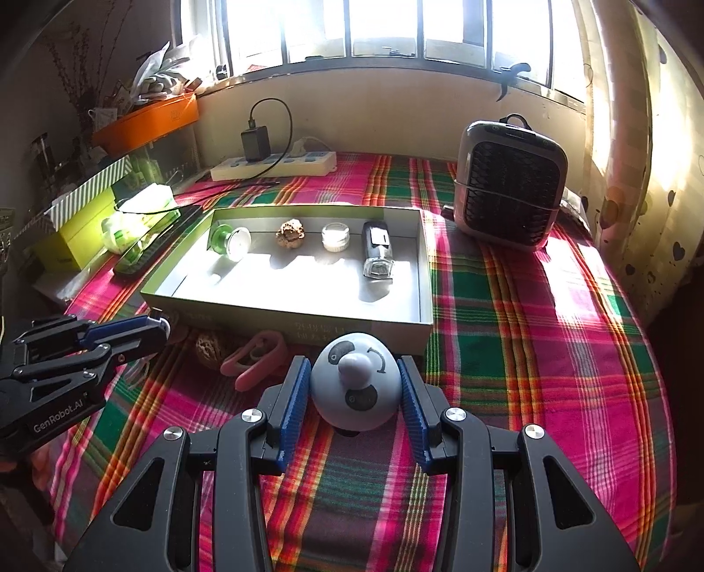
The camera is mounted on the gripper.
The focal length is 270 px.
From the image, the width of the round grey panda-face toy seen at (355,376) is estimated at 38 millimetres.
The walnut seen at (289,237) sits 256 millimetres from the camera.
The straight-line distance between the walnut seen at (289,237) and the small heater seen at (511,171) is 228 millimetres.
